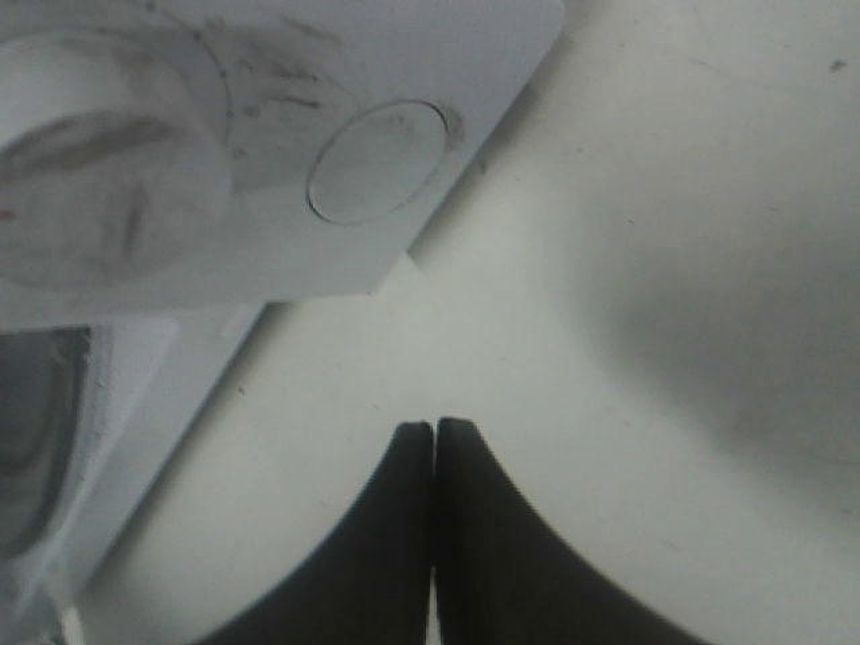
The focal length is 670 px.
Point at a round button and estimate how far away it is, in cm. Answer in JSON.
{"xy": [378, 164], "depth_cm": 14.6}
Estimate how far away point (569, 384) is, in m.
0.174
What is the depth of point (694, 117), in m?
0.149
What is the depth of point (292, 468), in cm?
25.6
